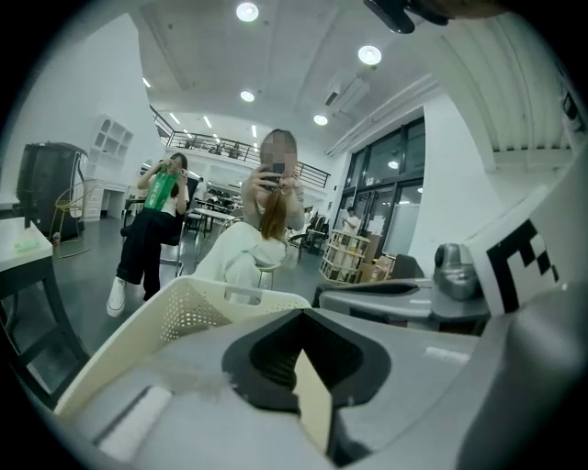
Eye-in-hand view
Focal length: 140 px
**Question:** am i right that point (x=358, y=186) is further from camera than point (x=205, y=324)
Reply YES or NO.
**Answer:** YES.

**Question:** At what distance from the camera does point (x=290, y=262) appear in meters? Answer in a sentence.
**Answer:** The depth of point (x=290, y=262) is 2.92 m.

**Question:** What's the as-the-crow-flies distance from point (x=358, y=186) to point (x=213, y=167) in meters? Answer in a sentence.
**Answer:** A straight line from point (x=358, y=186) to point (x=213, y=167) would be 5.68 m long.

